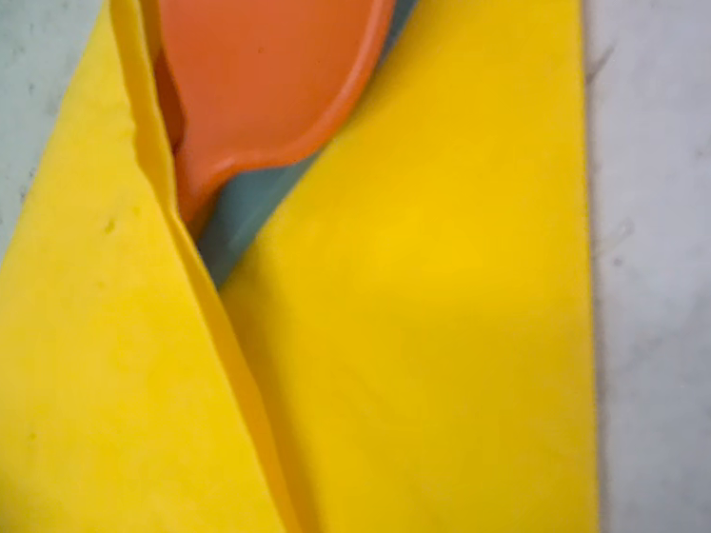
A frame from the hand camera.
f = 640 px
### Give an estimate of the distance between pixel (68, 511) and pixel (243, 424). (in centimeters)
3.9 cm

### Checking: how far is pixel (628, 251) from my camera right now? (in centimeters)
8.1 cm

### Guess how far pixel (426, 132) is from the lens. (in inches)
3.5 in

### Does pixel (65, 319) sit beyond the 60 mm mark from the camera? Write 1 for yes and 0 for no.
1

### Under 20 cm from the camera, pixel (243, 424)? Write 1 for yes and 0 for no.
1

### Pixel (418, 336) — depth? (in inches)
3.4 in

